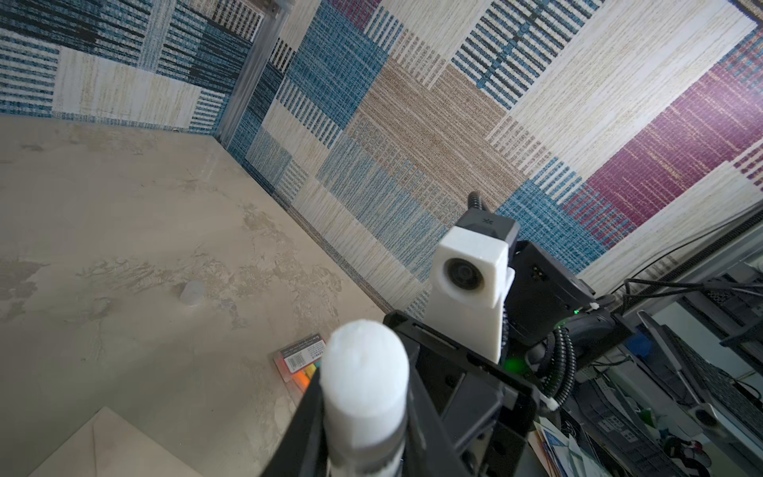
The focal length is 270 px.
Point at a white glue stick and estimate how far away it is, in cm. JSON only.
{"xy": [364, 361], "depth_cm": 6.7}
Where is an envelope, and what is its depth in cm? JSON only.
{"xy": [107, 449], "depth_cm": 24.3}
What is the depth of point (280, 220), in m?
0.674
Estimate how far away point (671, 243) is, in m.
0.512
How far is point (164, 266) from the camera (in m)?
0.398
